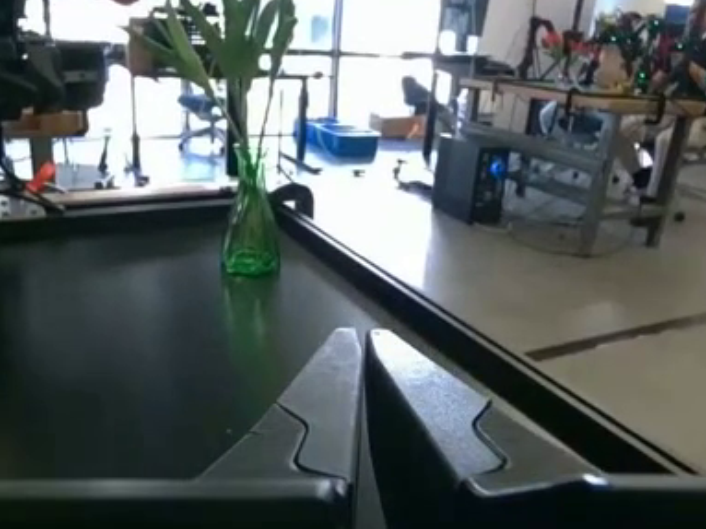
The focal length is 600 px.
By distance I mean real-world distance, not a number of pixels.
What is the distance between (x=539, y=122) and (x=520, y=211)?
22.20 inches

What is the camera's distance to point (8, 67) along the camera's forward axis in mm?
489

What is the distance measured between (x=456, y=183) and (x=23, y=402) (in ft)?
11.464

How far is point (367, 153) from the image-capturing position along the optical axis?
15.901 feet

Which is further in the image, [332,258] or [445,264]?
[445,264]

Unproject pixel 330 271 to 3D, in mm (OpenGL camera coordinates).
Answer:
(-24, -7, -638)

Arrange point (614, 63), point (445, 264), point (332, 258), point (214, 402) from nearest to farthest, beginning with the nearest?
1. point (214, 402)
2. point (332, 258)
3. point (445, 264)
4. point (614, 63)

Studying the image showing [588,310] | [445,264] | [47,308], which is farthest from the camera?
[445,264]

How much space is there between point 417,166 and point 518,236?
136.4 cm

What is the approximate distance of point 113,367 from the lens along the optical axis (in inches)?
16.92

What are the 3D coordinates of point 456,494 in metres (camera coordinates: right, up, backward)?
(0.011, -0.024, -0.063)

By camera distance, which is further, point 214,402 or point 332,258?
point 332,258

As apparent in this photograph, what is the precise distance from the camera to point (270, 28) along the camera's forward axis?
20.48 inches

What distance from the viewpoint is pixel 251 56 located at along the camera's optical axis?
52.9cm

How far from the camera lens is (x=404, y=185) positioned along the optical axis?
171.16 inches

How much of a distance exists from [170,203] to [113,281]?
0.793 feet

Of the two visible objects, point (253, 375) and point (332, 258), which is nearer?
point (253, 375)

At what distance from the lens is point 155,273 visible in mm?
600

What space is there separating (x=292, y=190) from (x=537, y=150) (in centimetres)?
295.6

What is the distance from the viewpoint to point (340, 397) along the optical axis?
0.076 meters

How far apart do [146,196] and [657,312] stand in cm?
245.9

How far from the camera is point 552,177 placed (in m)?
3.639

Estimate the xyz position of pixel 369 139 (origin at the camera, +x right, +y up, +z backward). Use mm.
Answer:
(125, 998, -4782)
